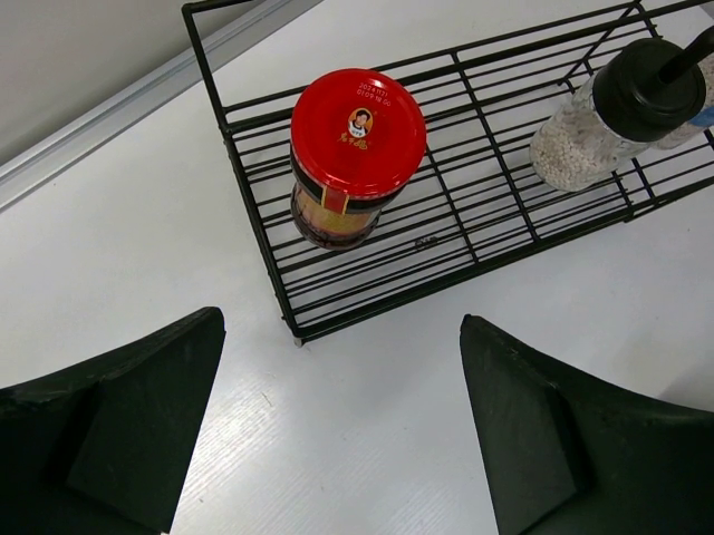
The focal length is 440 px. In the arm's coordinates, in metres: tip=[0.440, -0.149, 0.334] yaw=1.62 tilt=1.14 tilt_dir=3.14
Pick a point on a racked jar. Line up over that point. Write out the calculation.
Racked jar: pixel (357, 151)
Going straight down, the gripper lands at: (316, 362)
Gap right in the picture: about 0.009 m
Gap up in the picture: about 0.085 m
Picture right, in the arm's axes = (cos(yaw), sin(yaw)) = (cos(1.62), sin(1.62)) = (-0.049, 0.999)
Picture up, in the arm's axes = (-sin(yaw), cos(yaw)) = (-0.999, -0.049)
Move = gap right * picture right + gap up * picture up = 0.009 * (-0.049, 0.999) + 0.085 * (-0.999, -0.049) = (-0.085, 0.005) m
Goal = tip + move = (0.440, -0.149) + (-0.085, 0.005) = (0.355, -0.144) m
Distance to move = sqrt((-0.085)^2 + 0.005^2) = 0.085 m
Already lined up (within 0.02 m)? 0.085 >= 0.02, so no
